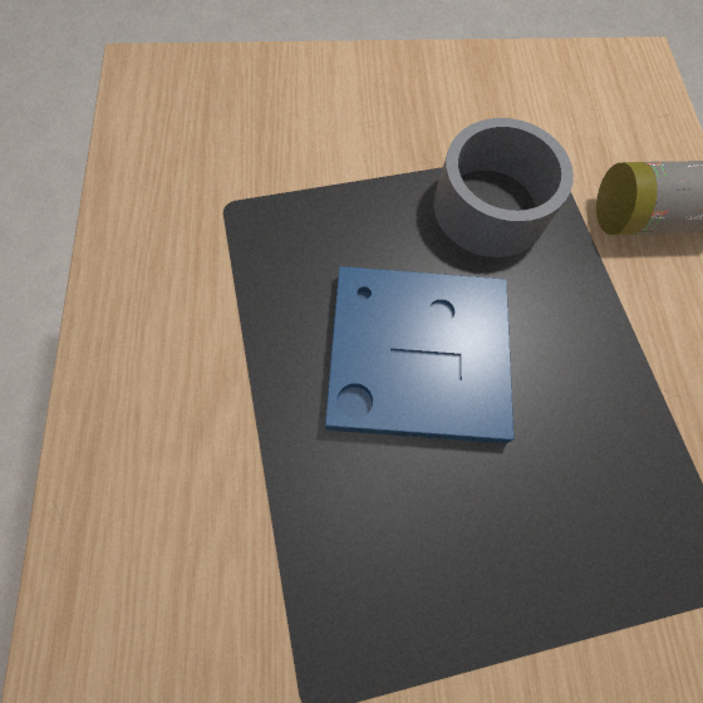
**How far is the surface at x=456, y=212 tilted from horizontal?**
~90 degrees.

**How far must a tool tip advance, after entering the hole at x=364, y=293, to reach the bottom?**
~8mm.

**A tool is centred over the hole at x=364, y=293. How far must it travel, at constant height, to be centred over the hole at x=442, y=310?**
~58mm.

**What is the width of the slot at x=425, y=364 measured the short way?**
~20mm.

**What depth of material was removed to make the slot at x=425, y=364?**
~3mm.

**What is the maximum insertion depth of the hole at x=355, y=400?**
~9mm.

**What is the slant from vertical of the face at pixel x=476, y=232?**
~0 degrees.

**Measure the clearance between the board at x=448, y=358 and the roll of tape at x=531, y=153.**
~27mm.

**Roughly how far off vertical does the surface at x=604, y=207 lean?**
~0 degrees.

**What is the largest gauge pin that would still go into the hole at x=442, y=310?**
~19mm.

